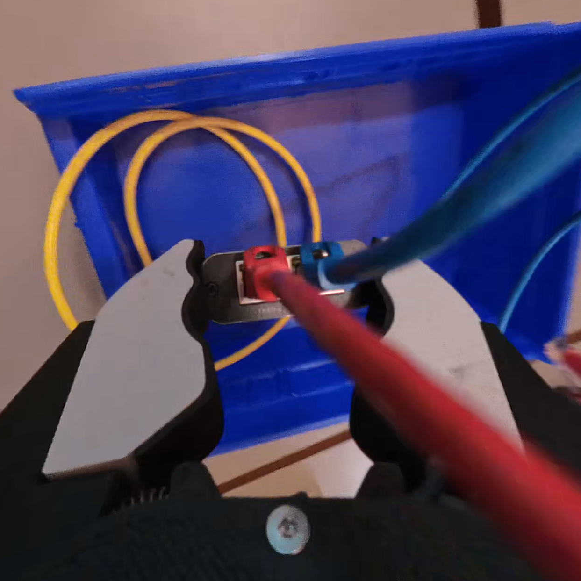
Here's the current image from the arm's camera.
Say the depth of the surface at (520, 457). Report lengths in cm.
About 4.6 centimetres.
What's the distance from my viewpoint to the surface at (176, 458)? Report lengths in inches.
About 2.8 inches.
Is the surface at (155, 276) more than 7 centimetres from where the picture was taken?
Yes.
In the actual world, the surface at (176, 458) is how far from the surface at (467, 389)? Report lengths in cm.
About 5.7 centimetres.
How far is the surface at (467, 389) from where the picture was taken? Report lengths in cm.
About 7.5 centimetres.
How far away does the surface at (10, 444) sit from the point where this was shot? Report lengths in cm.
About 6.5 centimetres.
